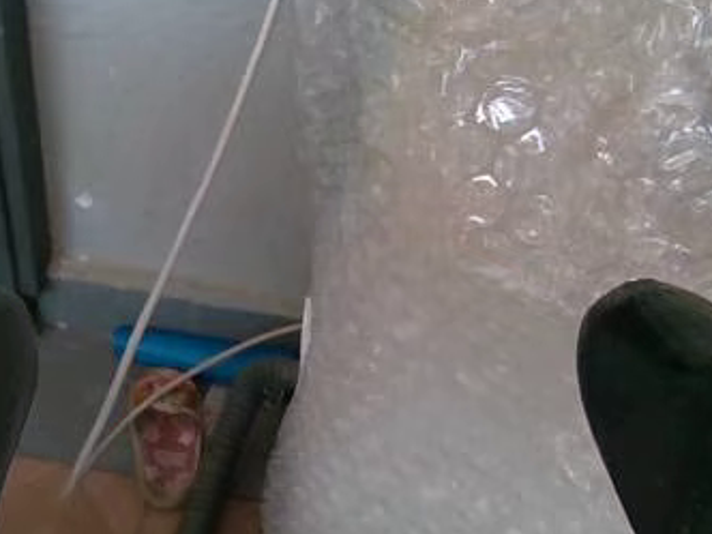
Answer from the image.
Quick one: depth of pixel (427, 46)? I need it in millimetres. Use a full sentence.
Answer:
In camera coordinates, pixel (427, 46) has a depth of 170 millimetres.
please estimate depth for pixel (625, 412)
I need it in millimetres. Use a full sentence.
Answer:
The depth of pixel (625, 412) is 96 millimetres.
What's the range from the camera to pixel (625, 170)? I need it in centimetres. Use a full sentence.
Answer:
Pixel (625, 170) lies at roughly 16 centimetres from the camera.
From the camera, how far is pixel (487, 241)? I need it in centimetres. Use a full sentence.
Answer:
The range from the camera to pixel (487, 241) is 18 centimetres.
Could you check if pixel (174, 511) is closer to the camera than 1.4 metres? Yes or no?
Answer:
Yes
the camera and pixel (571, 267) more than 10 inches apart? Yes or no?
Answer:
No
